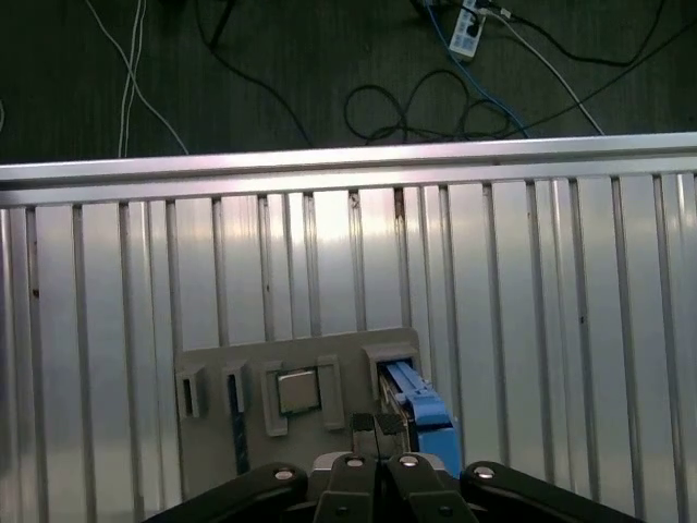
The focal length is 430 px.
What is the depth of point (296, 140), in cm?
120.5
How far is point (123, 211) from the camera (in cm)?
37.6
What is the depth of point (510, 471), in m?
0.111
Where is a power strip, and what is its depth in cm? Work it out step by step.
Location: (463, 43)
Endpoints: (455, 25), (480, 33)
Apparent size = √((480 - 455)² + (33 - 25)²) = 26 px
Real size ≈ 7.5 cm
Depth = focal length × real size / apparent size = 430 × 7.5 / 26 = 124.0 cm
